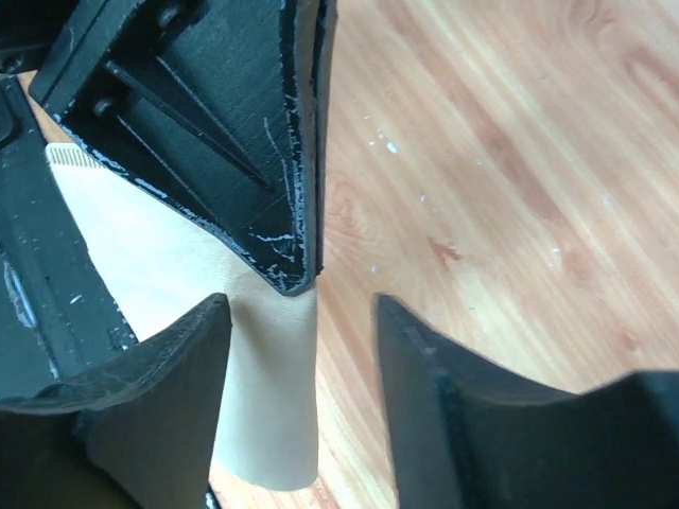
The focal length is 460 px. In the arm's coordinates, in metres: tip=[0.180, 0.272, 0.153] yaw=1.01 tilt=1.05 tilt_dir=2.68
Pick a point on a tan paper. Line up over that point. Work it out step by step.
Tan paper: at (166, 264)
Where the gripper would land: (284, 306)
Error right in the picture ≈ -0.040 m
Error up in the picture ≈ 0.014 m
Picture right, in the arm's axes = (cos(yaw), sin(yaw)) = (cos(1.01), sin(1.01)) = (0.532, 0.847)
Picture up, in the arm's axes = (-sin(yaw), cos(yaw)) = (-0.847, 0.532)
Move = error right · picture right + error up · picture up = -0.040 · (0.532, 0.847) + 0.014 · (-0.847, 0.532) = (-0.033, -0.026) m
Target = tip + move = (0.180, 0.272) + (-0.033, -0.026) = (0.147, 0.246) m
Length of the move = √((-0.033)² + (-0.026)²) = 0.042 m
Lined up before the move (within 0.02 m)? 0.042 ≥ 0.02, so no
